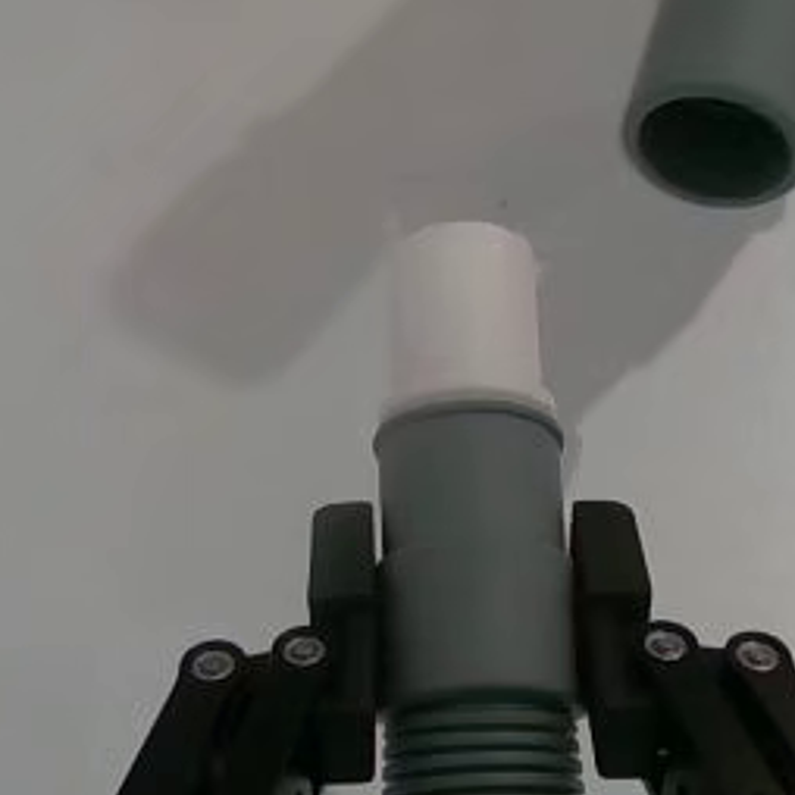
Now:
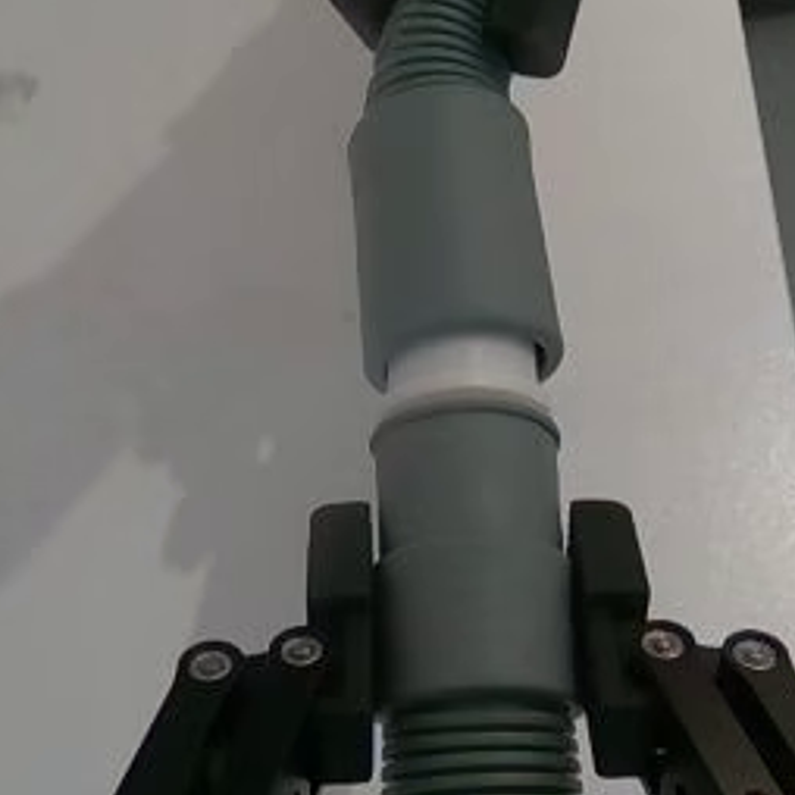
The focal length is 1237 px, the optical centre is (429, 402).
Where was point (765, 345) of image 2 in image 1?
out of view
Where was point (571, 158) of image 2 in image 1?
hidden
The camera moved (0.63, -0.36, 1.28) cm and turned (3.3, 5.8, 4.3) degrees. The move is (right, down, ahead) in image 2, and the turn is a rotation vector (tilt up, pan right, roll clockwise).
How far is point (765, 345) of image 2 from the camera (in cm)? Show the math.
In image 1: out of view, so can't triangulate
Depth ≈ 32.4 cm
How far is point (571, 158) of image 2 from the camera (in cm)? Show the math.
In image 1: hidden, so can't triangulate
Depth ≈ 35.6 cm
